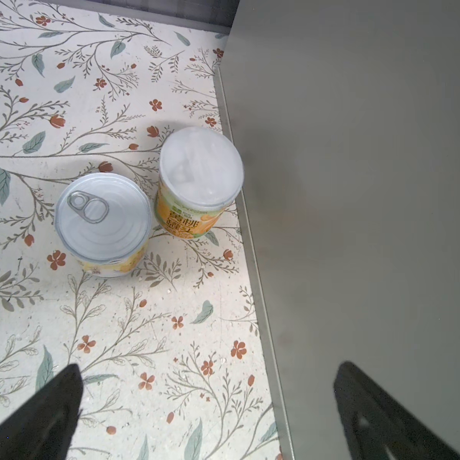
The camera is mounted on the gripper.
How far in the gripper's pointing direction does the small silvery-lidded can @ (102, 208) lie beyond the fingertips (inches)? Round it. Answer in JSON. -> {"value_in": 5}
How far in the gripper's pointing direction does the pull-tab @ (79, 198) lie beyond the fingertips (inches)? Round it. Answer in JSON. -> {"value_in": 6}
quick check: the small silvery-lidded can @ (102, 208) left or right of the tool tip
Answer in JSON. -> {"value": "left"}
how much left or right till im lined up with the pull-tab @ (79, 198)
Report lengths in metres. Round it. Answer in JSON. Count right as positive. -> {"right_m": -0.10}
